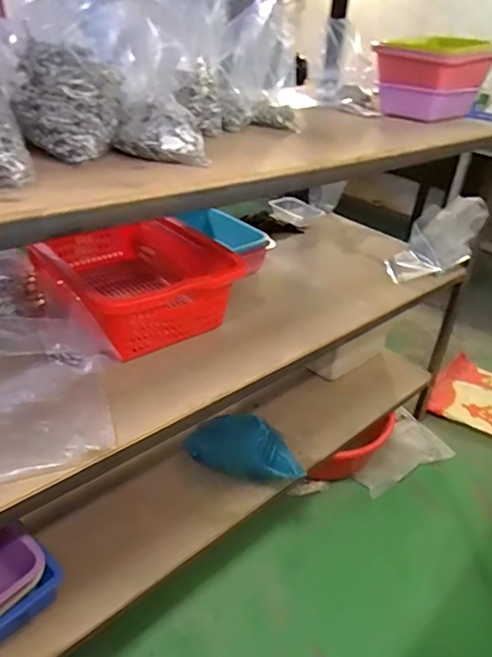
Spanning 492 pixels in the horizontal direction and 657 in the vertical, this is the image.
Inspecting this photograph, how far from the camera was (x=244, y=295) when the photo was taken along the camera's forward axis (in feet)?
3.896

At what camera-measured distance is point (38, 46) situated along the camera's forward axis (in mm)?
604

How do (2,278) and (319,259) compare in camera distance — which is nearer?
(2,278)

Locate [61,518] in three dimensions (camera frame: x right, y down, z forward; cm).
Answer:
(-38.0, 39.4, 104.3)

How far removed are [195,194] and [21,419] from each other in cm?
44.0

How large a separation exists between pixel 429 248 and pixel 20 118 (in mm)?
995

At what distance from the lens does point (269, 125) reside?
960 millimetres

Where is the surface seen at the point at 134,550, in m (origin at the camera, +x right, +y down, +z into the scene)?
(-0.225, 0.447, 1.013)

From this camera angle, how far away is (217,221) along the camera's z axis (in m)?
1.265

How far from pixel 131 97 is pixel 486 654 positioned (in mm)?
1330

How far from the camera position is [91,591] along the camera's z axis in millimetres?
934

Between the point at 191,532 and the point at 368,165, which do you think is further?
the point at 191,532

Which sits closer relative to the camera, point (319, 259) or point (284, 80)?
point (284, 80)

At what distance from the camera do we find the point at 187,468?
1.196 meters

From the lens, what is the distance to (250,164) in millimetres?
713

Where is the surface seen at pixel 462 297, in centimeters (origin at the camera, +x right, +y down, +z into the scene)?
(108.6, -15.6, 248.4)

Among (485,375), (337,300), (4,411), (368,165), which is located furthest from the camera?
(485,375)

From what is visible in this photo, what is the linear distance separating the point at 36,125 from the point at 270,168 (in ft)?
1.014

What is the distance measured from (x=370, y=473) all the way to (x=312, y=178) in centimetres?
96.6

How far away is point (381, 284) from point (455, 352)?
2.985 feet

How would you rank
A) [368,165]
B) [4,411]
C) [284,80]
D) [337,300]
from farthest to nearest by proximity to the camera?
1. [337,300]
2. [284,80]
3. [368,165]
4. [4,411]

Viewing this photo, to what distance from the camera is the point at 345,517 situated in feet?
4.455

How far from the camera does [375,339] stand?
150.0cm
